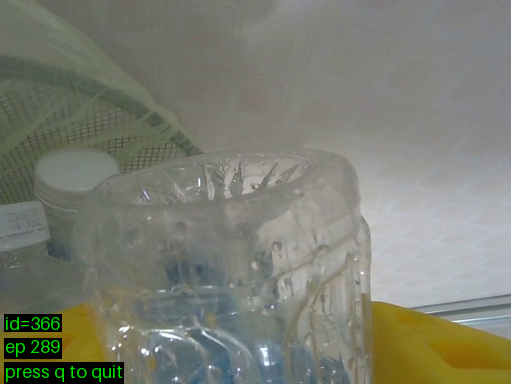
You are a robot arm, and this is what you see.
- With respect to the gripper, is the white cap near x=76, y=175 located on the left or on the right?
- From what I can see, left.
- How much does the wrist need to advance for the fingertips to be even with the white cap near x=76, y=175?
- The white cap near x=76, y=175 is 7.8 centimeters ahead.
